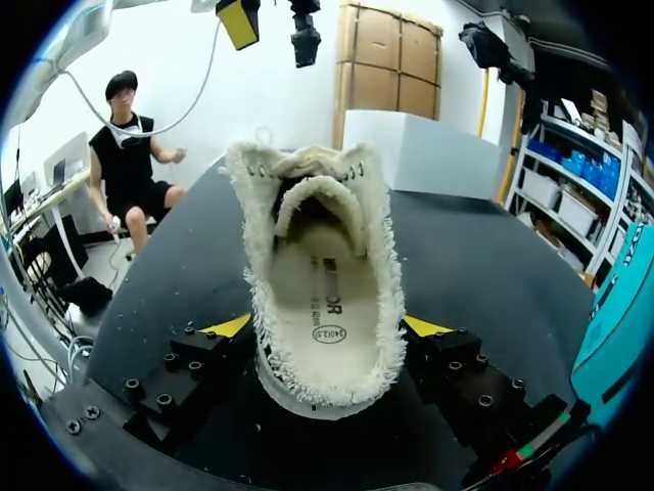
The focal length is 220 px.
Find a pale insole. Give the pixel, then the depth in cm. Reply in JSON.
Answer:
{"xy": [325, 292], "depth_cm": 12.9}

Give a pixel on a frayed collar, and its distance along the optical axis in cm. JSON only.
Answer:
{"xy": [322, 220], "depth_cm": 17.2}

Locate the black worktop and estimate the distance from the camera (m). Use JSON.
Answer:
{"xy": [480, 256], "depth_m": 0.215}

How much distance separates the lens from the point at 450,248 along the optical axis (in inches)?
8.85

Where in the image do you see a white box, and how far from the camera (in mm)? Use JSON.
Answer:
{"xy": [424, 153], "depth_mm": 340}

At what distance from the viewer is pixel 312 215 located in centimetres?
17.3

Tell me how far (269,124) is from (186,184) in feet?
2.64

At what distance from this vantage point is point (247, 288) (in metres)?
0.15

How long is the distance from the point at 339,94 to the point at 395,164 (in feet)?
3.93

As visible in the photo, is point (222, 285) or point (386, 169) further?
point (386, 169)

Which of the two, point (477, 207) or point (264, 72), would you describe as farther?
point (264, 72)

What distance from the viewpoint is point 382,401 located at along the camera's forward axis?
91mm

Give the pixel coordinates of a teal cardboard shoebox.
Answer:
(618,307)

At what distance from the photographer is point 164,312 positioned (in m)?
0.12

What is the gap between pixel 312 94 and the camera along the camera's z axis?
4.060 feet

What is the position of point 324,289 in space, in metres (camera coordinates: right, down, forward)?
(-0.002, 0.029, 0.131)

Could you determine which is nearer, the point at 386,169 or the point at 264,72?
the point at 386,169

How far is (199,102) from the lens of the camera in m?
1.10

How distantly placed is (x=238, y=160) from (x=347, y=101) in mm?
1416

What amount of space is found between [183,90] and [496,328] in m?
1.87

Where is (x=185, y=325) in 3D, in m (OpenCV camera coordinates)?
(-0.097, 0.057, 0.117)

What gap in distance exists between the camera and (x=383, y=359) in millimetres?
76
